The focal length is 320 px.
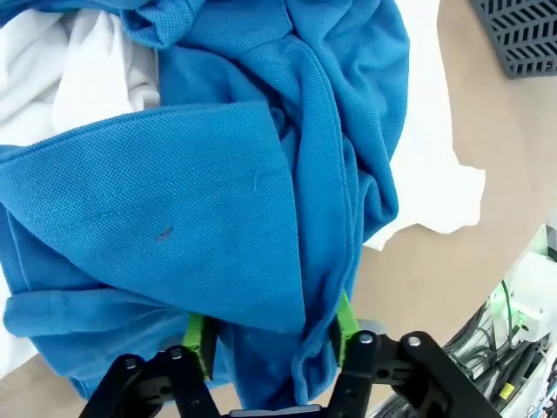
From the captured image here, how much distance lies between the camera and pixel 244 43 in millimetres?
112

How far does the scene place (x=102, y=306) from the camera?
9.9 centimetres

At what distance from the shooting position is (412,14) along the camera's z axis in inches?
7.27

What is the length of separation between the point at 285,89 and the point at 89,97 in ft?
0.243

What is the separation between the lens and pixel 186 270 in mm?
99

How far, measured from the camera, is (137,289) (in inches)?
3.80

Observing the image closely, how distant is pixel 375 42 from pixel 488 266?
0.810 feet

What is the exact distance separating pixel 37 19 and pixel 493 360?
2.626 feet

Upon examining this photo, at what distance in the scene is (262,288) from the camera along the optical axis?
10.7cm

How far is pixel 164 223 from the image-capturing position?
0.093 m

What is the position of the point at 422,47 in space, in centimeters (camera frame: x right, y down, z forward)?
(10.8, -12.1, 19.4)

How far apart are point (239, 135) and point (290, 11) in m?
0.062

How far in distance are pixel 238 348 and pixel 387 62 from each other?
0.486 ft

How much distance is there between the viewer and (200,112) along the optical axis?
0.089 metres

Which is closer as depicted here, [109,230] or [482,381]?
[109,230]

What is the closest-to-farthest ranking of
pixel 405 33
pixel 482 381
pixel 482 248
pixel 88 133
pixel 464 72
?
pixel 88 133, pixel 405 33, pixel 464 72, pixel 482 248, pixel 482 381

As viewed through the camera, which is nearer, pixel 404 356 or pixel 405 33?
pixel 404 356

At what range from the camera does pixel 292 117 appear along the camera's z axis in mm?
121

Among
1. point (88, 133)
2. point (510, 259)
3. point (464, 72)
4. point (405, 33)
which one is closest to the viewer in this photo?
point (88, 133)

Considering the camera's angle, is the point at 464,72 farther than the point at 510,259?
No

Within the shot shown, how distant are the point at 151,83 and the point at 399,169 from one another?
0.537 ft

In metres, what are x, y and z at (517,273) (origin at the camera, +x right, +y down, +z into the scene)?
(0.467, 0.122, 0.475)

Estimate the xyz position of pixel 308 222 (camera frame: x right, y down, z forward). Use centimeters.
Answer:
(1.2, 0.5, 12.2)
